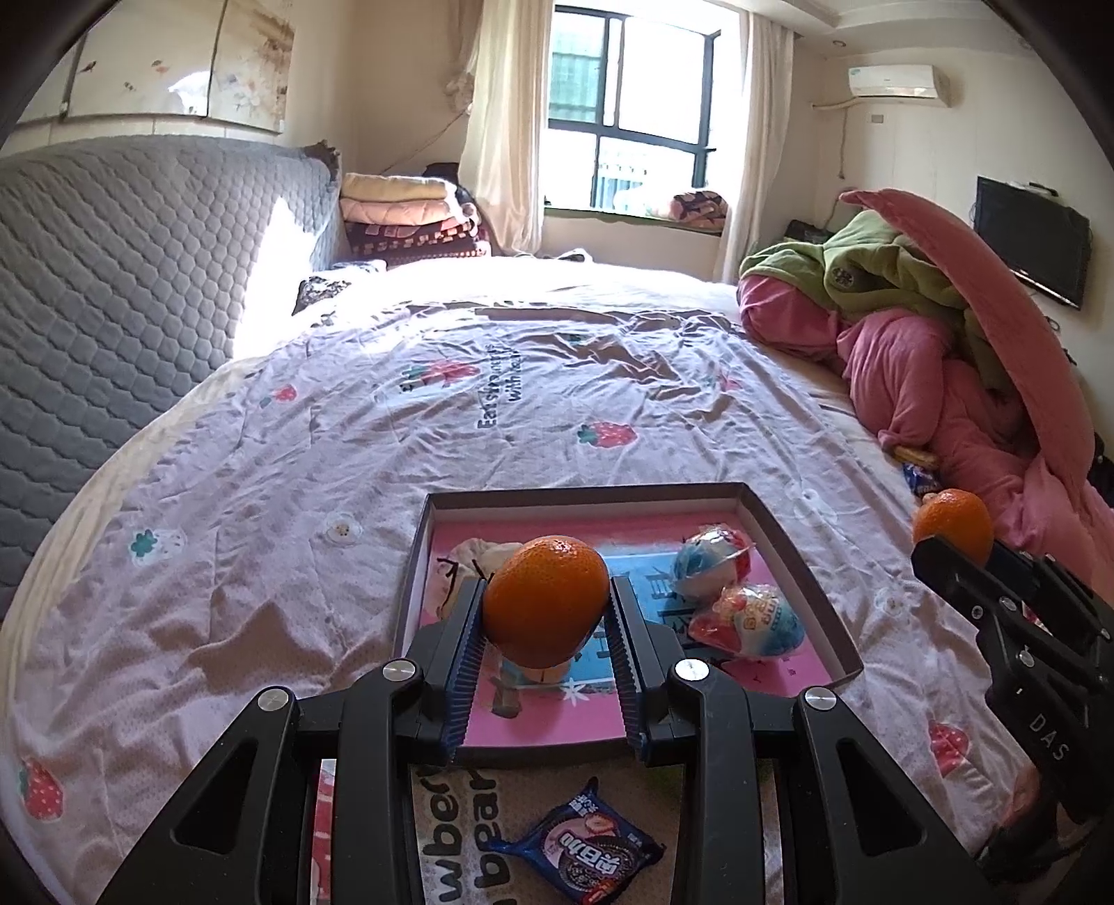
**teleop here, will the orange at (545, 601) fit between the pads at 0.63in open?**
no

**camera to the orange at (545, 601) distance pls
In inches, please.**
4.0in

